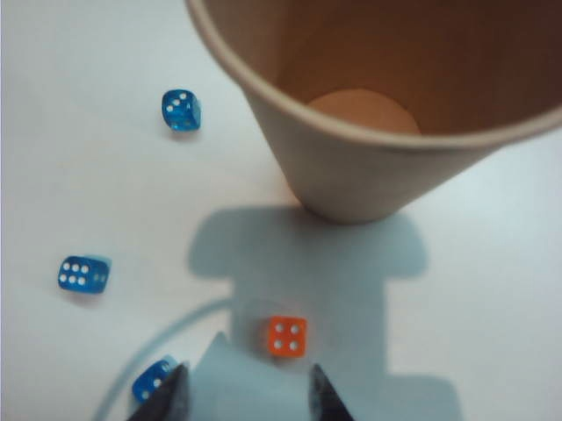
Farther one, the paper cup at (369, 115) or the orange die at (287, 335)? paper cup
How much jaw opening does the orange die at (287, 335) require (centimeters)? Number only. 1.2
